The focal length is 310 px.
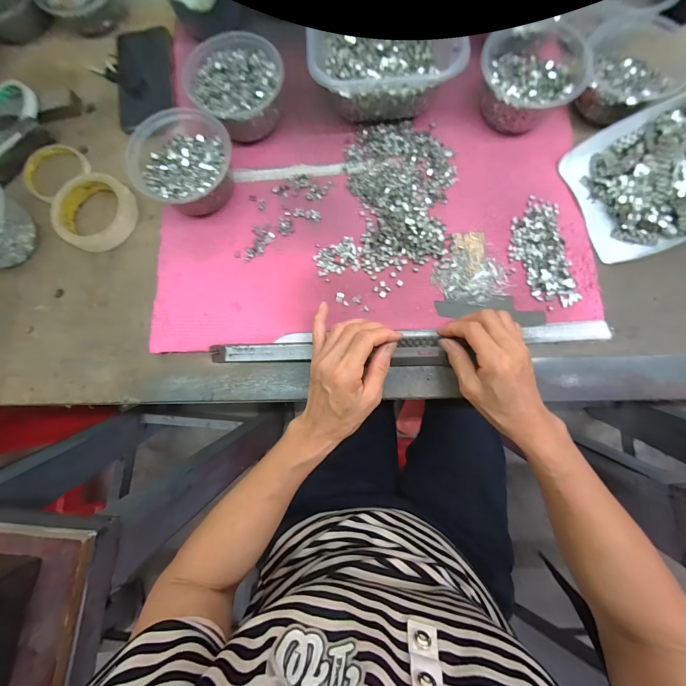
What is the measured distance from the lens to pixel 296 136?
41.5 centimetres

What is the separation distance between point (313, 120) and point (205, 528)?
0.506m

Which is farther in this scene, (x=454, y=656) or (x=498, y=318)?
(x=498, y=318)

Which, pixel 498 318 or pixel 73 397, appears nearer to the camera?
pixel 498 318

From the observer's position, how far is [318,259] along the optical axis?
379 mm

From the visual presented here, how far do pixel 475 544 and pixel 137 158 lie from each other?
2.125 ft

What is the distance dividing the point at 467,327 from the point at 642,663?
0.302m

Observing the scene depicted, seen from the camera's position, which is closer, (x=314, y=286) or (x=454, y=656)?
(x=454, y=656)

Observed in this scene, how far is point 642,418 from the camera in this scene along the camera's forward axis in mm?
757

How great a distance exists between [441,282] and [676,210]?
27.3cm

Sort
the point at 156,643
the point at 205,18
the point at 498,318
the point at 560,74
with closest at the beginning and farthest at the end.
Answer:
the point at 156,643, the point at 498,318, the point at 560,74, the point at 205,18

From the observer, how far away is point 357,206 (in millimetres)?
389

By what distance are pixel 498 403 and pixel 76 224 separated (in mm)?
551

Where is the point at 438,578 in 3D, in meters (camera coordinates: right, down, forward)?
(0.104, 0.255, 0.338)

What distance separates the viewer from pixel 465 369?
0.315 m

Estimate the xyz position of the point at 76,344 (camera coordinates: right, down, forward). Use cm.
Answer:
(-32.7, 0.2, 38.3)

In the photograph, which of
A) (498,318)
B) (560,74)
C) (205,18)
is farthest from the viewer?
(205,18)

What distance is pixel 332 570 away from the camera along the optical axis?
0.329m

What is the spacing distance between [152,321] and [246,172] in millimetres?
224

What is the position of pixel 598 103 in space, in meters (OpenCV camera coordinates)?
(0.308, -0.289, 0.376)

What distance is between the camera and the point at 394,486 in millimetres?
536

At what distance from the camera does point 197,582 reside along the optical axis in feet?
0.965

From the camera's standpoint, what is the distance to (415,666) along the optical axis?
215 millimetres
